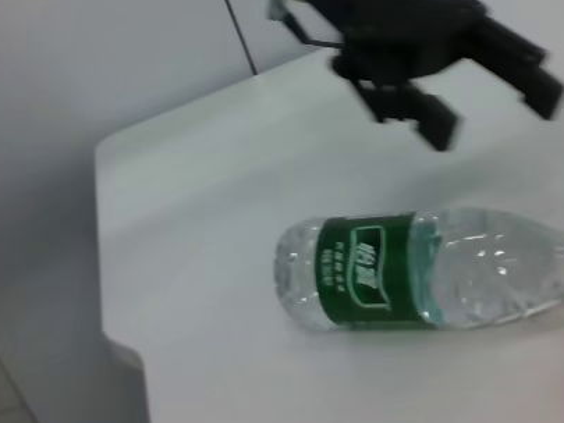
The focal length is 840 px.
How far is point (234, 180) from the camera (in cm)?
70.6
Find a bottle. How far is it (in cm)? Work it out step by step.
Pixel: (433, 272)
Edge pixels: (447, 209), (449, 329)
Apparent span = sqrt((449 - 447)^2 + (329 - 209)^2) = 120 px
True span: about 6.1 cm
Depth = focal length * true span / apparent span = 840 * 6.1 / 120 = 42.7 cm
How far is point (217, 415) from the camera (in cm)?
44.5
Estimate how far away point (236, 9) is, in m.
0.91
